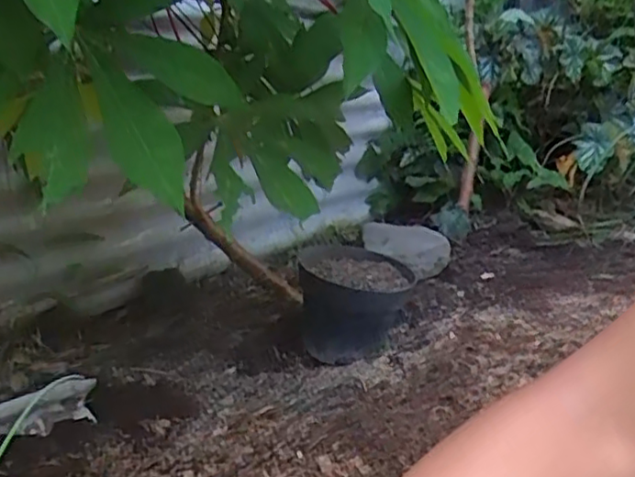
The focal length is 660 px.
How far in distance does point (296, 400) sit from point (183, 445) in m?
0.183

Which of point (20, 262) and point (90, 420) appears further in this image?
point (20, 262)

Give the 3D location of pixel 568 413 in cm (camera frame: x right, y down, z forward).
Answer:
(11.8, 8.2, 31.0)

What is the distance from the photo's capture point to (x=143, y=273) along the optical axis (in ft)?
4.262

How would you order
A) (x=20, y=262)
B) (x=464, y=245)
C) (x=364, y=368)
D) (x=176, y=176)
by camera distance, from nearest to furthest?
(x=176, y=176)
(x=364, y=368)
(x=20, y=262)
(x=464, y=245)

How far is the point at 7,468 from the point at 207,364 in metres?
0.347

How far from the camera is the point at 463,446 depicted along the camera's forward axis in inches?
12.69

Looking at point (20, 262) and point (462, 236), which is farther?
point (462, 236)

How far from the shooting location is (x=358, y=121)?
5.980ft

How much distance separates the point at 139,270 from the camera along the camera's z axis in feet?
4.253

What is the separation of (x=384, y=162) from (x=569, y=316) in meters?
0.742

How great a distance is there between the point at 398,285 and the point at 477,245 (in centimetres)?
68.1

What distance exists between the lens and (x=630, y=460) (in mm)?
293

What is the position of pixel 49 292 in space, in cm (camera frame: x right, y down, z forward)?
(-48.1, 9.6, 118.2)

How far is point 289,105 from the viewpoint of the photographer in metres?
0.809

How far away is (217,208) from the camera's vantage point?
1232 millimetres

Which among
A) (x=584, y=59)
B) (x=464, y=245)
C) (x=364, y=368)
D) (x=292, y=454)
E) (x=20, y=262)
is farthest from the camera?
(x=584, y=59)

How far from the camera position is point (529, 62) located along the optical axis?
6.620ft

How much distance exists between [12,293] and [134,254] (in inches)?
9.44

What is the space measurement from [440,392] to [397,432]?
0.151 m

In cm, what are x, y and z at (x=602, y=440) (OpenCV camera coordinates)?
(12.9, 9.1, 29.8)

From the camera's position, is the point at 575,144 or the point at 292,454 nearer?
the point at 292,454

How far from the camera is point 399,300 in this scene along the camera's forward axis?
1058 mm
